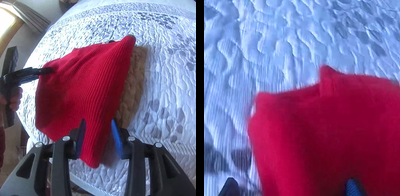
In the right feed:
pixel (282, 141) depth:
13.9 cm
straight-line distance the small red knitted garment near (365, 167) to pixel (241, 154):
9.0 cm
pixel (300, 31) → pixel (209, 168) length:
15.9 cm
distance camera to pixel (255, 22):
20.8 cm
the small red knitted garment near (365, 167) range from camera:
15.5 cm
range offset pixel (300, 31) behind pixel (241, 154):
8.0 cm
